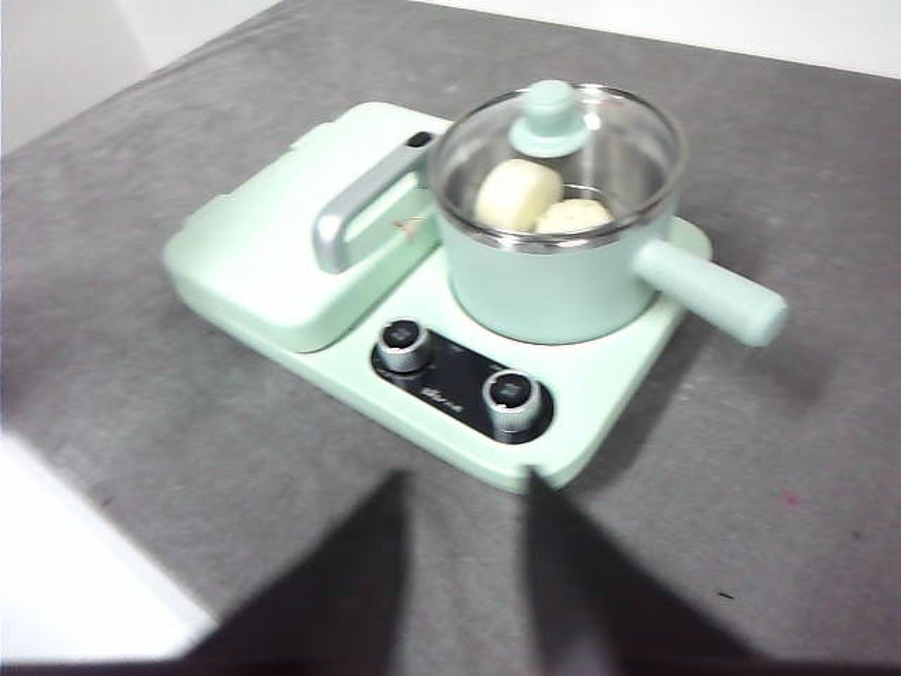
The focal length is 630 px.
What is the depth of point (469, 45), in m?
0.840
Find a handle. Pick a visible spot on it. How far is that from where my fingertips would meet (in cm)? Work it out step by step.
Where the fingertips would meet: pixel (466, 488), depth ~ 12.3 cm
Handle: pixel (739, 306), depth ~ 33.3 cm
Forward = object depth - fingertip depth = 33.3 - 12.3 = 21.0 cm
Right of the fingertips ~ 14.4 cm
Down from the fingertips ~ -4.5 cm
Straight-line distance = sqrt(forward**2 + right**2 + down**2) = sqrt(21.0**2 + 14.4**2 + (-4.5)**2) = 25.9 cm
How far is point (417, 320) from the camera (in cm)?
41.7
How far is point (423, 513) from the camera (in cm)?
40.7
